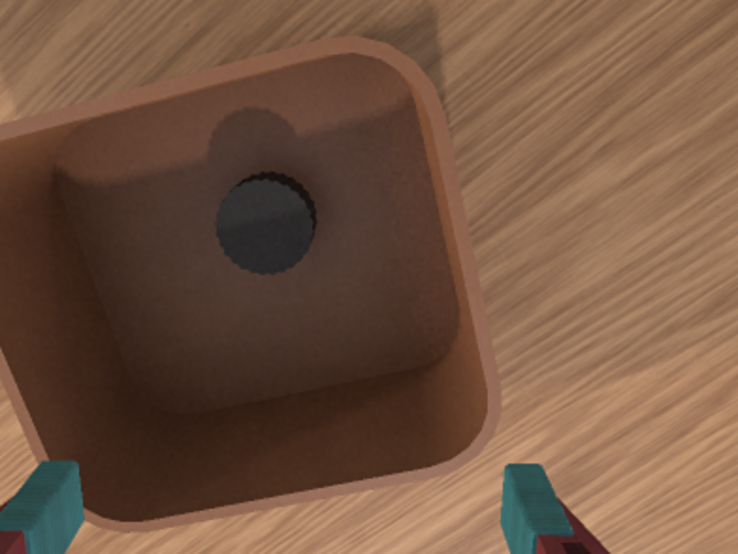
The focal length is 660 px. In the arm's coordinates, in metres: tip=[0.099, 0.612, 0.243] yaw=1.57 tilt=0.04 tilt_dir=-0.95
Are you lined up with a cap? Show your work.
Cap: pixel (266, 223)
Spot straight below the gripper: (343, 214)
Offset right in the image ≈ -0.032 m
Offset up in the image ≈ 0.000 m
Image right, in the arm's axes = (cos(yaw), sin(yaw)) = (cos(1.57), sin(1.57)) = (0.001, 1.000)
Image up, in the arm's axes = (-sin(yaw), cos(yaw)) = (-1.000, 0.001)
Move = offset right × image right + offset up × image up = -0.032 × (0.001, 1.000) + 0.000 × (-1.000, 0.001) = (0.000, -0.032) m
New position = tip + move = (0.099, 0.612) + (0.000, -0.032) = (0.099, 0.580) m
Length of the move = √(0.000² + (-0.032)²) = 0.032 m
Lined up (within 0.02 m)? 0.032 ≥ 0.02, so no
